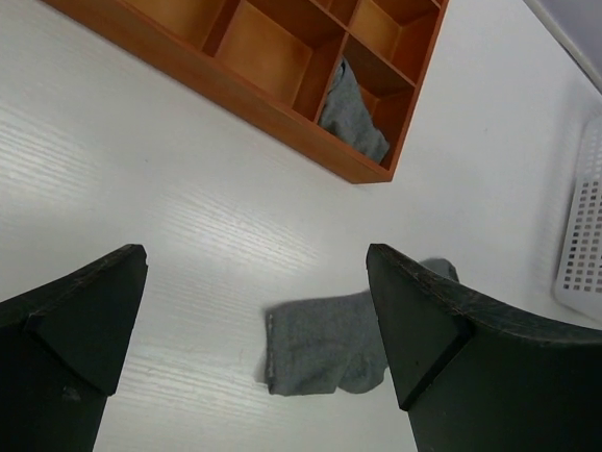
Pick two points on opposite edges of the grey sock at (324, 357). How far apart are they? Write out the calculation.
Real span ≈ 8.1 cm
Opposite edges: (316, 299), (329, 393)
Span in the image = √((329 − 316)² + (393 − 299)²) = 95 px
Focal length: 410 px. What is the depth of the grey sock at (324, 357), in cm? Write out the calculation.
Distance = focal length × real span / span in the image = 410 × 8.1 / 95 = 35.0 cm
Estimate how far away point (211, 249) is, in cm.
31.0
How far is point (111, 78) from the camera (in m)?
0.274
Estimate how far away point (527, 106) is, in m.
0.527
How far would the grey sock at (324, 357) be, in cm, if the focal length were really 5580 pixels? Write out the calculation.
Distance = focal length × real span / span in the image = 5580 × 8.1 / 95 = 475.8 cm
